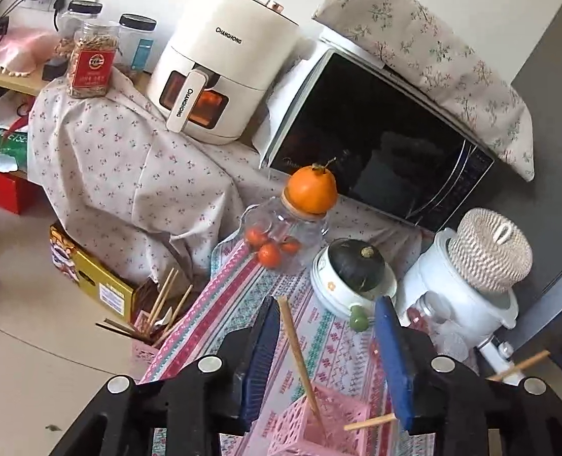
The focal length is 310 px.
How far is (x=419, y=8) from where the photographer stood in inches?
15.38

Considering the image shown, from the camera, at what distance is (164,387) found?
0.247 feet

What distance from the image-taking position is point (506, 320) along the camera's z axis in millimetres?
438

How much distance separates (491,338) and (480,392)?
61.2cm

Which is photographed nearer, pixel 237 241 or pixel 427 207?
pixel 237 241

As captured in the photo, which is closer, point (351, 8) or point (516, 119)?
point (351, 8)

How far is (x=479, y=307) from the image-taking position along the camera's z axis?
45.0 centimetres

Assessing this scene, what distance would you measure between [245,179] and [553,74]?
95.9 centimetres

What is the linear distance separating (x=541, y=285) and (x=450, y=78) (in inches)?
21.11

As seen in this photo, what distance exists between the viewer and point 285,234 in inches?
21.60

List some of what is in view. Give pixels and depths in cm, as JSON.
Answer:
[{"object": "cream air fryer", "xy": [224, 66], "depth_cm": 52.2}, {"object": "cloth-draped microwave", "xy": [381, 141], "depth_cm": 56.9}]

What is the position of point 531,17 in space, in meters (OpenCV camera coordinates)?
(0.793, -0.723, 0.601)

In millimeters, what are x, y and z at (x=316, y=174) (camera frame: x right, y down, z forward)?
(56, -86, 491)

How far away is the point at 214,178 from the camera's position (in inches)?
23.48

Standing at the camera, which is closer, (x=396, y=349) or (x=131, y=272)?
(x=396, y=349)

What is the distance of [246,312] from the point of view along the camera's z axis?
47.5cm

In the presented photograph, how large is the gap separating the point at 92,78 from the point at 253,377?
0.665 metres

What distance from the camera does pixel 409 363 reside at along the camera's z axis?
7.8 centimetres
